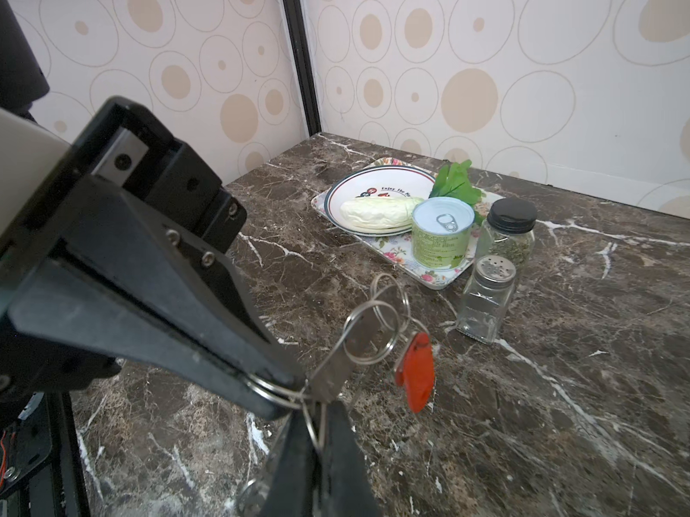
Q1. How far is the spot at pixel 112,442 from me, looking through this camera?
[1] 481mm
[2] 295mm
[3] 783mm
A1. 2

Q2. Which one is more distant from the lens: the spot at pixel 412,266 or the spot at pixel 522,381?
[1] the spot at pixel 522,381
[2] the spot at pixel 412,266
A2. 2

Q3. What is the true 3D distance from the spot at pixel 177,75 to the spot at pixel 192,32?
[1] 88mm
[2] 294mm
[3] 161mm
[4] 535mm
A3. 1

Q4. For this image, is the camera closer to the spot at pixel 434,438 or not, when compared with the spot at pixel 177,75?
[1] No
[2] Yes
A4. 2

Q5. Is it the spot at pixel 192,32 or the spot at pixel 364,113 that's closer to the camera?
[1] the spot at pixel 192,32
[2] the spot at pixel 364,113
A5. 1

